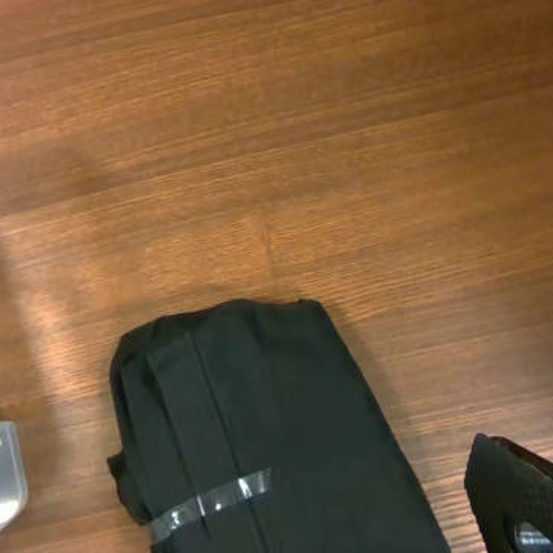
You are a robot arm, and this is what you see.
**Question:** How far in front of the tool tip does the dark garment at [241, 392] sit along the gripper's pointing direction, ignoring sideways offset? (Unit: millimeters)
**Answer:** 185 millimeters.

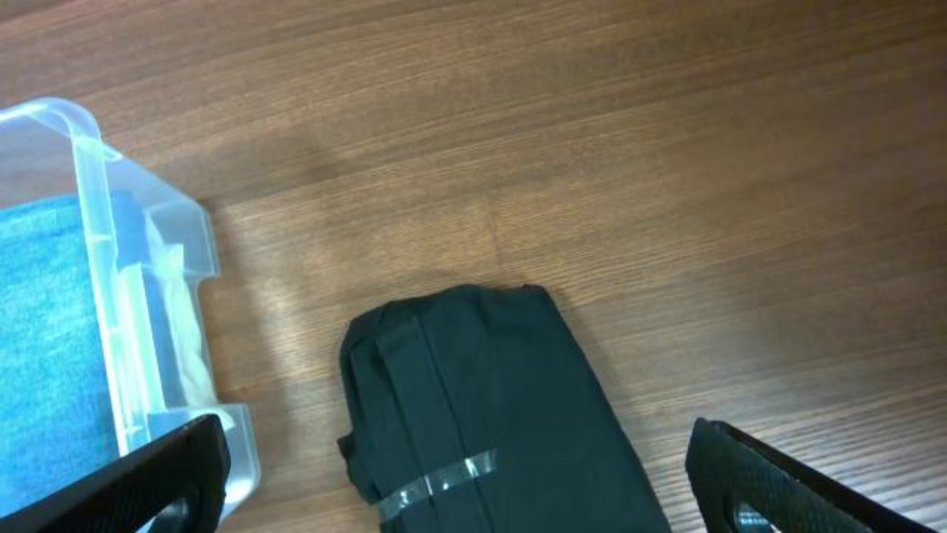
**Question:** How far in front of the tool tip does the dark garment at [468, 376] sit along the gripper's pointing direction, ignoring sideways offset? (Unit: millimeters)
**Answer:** 183 millimeters.

